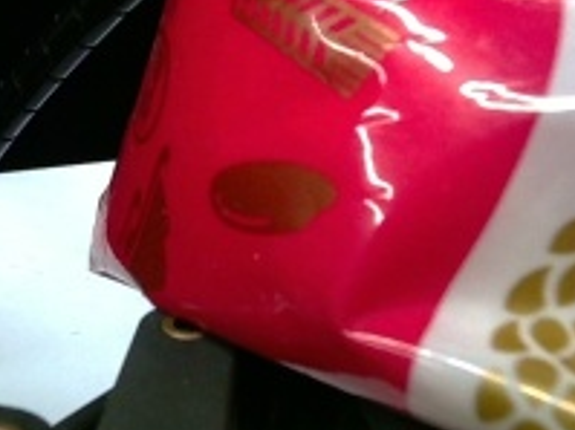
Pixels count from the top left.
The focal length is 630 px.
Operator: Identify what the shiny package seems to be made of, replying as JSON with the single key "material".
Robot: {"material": "plastic"}
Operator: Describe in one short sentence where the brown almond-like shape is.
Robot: The brown almond-like shape is on the pinkish-red part of the package.
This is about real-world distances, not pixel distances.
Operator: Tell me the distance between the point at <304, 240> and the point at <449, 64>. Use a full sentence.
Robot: The real-world distance between the point at <304, 240> and the point at <449, 64> is approximately 23 mm.
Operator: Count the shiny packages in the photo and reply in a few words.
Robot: One package
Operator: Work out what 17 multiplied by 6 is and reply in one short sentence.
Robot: 17 multiplied by 6 is 102.
